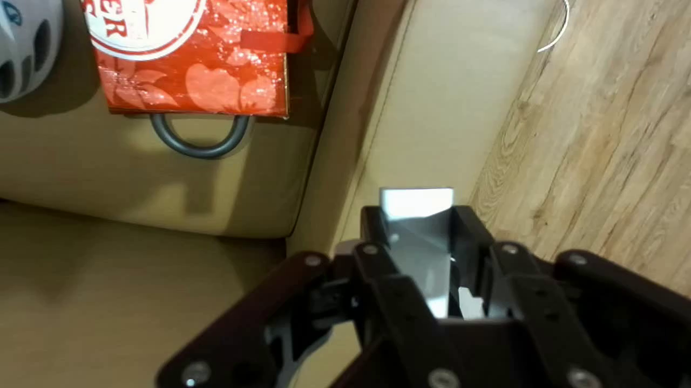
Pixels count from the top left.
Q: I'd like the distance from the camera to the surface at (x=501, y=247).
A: 13.0 cm
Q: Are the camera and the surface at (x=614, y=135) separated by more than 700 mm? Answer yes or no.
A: Yes
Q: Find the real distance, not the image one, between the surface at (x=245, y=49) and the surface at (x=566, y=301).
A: 40.7 cm
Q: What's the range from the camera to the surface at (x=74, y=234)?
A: 54.0 cm
